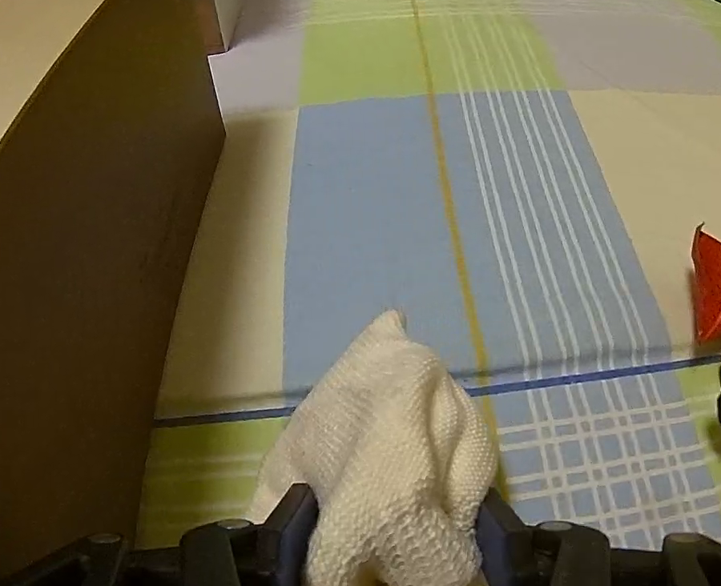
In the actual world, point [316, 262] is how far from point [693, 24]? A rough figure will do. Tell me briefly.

Around 34 cm, point to point.

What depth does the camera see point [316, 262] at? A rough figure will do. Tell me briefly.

It's 23 cm away.

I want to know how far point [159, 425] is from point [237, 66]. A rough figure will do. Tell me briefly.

Close to 22 cm.

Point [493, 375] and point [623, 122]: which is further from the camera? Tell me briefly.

Point [623, 122].

